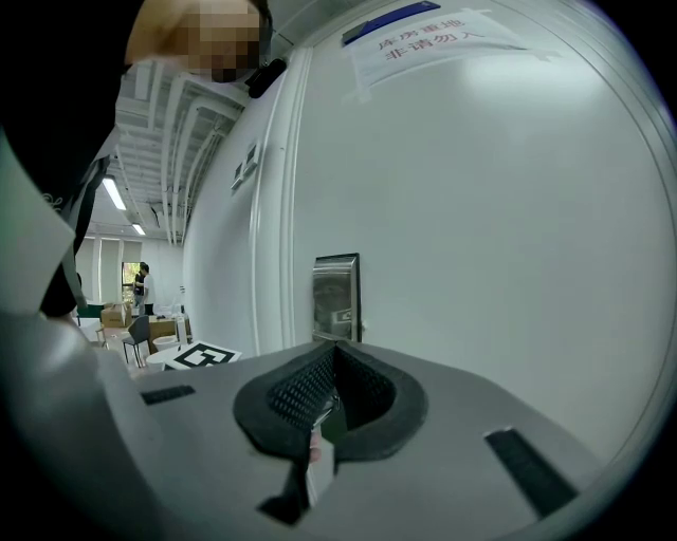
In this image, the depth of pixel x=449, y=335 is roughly 4.9 in.
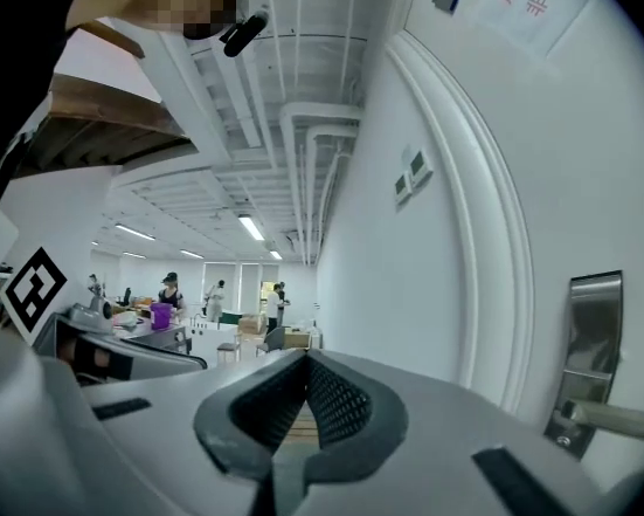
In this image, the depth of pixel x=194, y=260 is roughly 156.1 in.
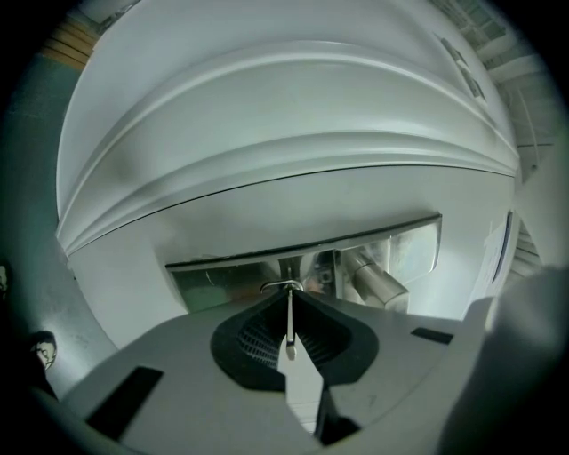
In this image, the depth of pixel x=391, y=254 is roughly 4.1 in.
